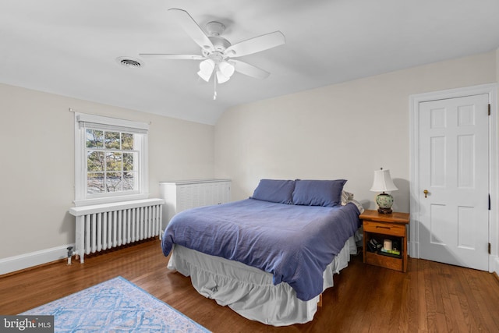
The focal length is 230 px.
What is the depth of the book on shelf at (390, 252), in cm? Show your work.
Endpoints: (380, 250), (400, 253)
True size ≈ 24.0 cm
Apparent size = √((400 − 380)² + (253 − 250)²) = 20 px
Depth = focal length × true size ÷ apparent size = 230 × 24.0 ÷ 20 = 276.0 cm
